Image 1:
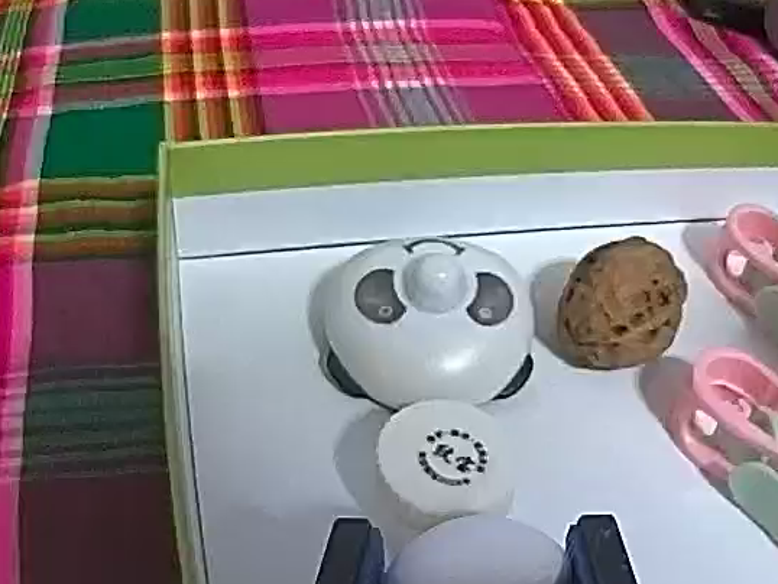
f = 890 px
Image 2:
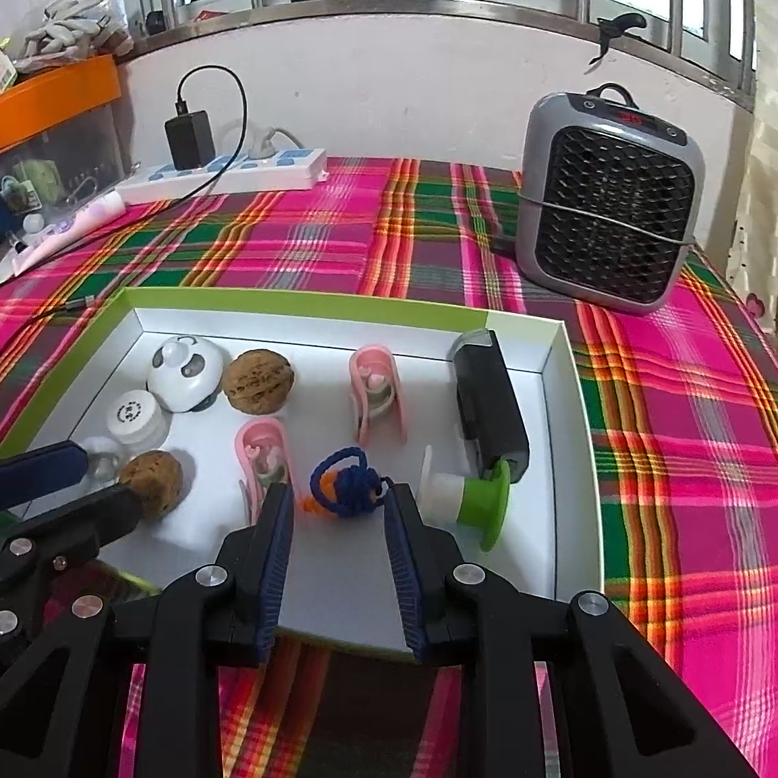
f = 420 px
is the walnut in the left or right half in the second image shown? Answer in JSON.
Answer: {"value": "left"}
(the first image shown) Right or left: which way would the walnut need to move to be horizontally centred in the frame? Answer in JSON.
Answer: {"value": "left"}
